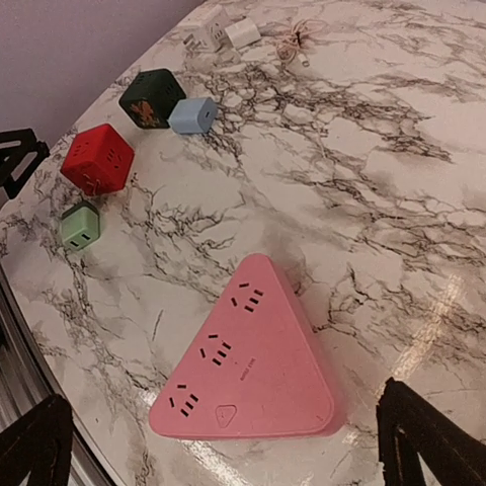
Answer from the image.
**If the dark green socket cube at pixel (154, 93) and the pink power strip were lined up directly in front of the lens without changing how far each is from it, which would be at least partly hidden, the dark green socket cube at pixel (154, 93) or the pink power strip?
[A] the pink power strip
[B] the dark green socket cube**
B

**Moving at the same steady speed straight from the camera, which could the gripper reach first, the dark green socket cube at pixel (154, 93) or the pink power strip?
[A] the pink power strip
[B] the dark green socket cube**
A

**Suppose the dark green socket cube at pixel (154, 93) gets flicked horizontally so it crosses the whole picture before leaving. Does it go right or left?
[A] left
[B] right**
B

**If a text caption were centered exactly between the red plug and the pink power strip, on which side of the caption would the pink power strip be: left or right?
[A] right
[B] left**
A

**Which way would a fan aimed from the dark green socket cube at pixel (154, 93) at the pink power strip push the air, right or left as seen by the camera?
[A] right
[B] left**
A

